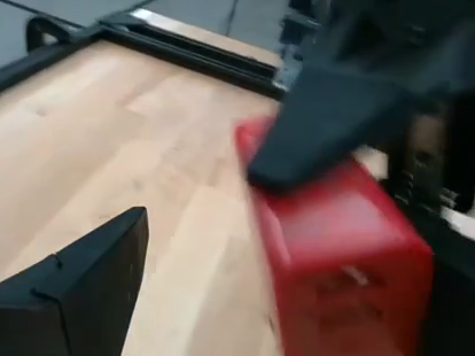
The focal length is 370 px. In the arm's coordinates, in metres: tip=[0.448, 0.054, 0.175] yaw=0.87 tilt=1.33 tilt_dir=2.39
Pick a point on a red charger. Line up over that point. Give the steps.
Red charger: pixel (347, 252)
Going straight down, the gripper lands at: (248, 217)
Error right in the picture ≈ 0.006 m
Error up in the picture ≈ -0.038 m
Picture right, in the arm's axes = (cos(yaw), sin(yaw)) = (cos(0.87), sin(0.87)) = (0.645, 0.764)
Picture up, in the arm's axes = (-sin(yaw), cos(yaw)) = (-0.764, 0.645)
Move = error right · picture right + error up · picture up = 0.006 · (0.645, 0.764) + (-0.038) · (-0.764, 0.645) = (0.033, -0.020) m
Target = tip + move = (0.448, 0.054) + (0.033, -0.020) = (0.481, 0.034) m
Length of the move = √(0.033² + (-0.020)²) = 0.039 m
Lined up to begin with (within 0.02 m)? 0.039 ≥ 0.02, so no
